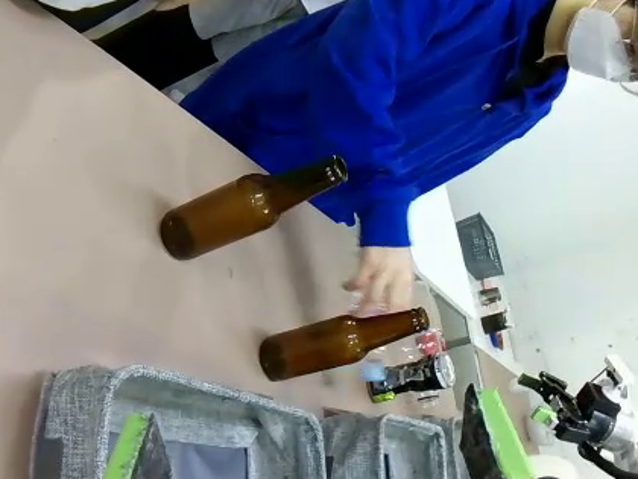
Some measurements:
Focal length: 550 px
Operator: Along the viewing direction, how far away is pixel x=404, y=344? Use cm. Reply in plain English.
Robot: The distance between the lens and pixel x=404, y=344 is 103.5 cm.
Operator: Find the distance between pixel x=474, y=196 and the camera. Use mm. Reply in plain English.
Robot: The distance from the camera to pixel x=474, y=196 is 3089 mm.
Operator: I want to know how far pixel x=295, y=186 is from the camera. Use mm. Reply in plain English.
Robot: Along the camera's viewing axis, pixel x=295, y=186 is 500 mm out.
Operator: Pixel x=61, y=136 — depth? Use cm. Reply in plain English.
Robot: Measured from the camera, pixel x=61, y=136 is 44.5 cm away.
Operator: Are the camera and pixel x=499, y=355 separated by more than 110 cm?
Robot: yes
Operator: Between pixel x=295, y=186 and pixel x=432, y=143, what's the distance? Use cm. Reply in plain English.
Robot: Between pixel x=295, y=186 and pixel x=432, y=143, the distance is 39.2 cm.
